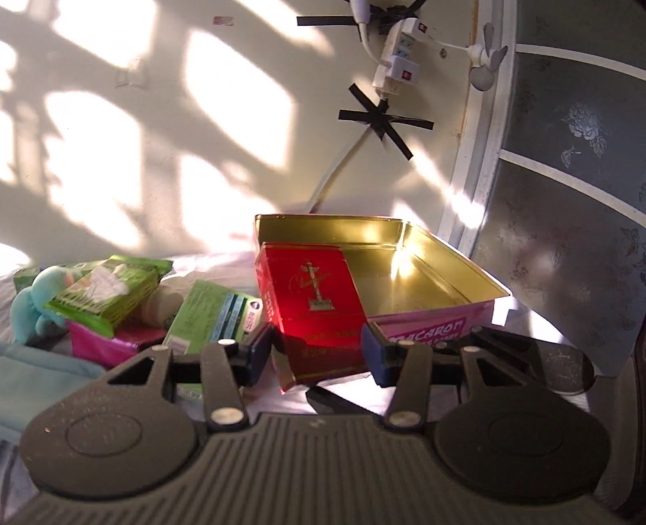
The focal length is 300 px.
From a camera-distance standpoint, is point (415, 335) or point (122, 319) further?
point (415, 335)

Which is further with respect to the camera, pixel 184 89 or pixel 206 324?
pixel 184 89

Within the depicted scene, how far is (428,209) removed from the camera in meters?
0.684

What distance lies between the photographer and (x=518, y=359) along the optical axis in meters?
0.130

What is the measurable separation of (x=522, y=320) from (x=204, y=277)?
508mm

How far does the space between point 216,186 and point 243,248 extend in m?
0.125

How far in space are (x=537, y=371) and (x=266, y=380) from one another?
0.743 ft

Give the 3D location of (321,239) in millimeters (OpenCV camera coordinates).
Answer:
(11, -37, 556)

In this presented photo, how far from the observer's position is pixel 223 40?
1.139 feet

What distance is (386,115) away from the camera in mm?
513

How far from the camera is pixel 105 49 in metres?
0.273

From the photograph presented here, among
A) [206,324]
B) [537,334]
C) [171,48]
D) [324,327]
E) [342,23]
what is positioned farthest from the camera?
[342,23]

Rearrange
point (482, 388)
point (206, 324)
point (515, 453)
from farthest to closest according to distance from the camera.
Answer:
1. point (206, 324)
2. point (482, 388)
3. point (515, 453)

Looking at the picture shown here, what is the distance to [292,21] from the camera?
37.0 centimetres

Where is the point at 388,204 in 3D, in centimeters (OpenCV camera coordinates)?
(15.6, -11.8, 62.3)

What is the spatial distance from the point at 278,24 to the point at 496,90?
513mm

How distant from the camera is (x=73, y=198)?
13.98 inches

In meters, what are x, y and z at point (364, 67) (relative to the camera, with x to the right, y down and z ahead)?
(0.089, -0.346, 0.456)

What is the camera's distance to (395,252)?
1.958 feet

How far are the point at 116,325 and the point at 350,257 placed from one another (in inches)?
16.23

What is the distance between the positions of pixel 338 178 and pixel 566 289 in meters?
0.530

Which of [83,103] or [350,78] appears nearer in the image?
[83,103]

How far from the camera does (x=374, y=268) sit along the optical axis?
53.3cm
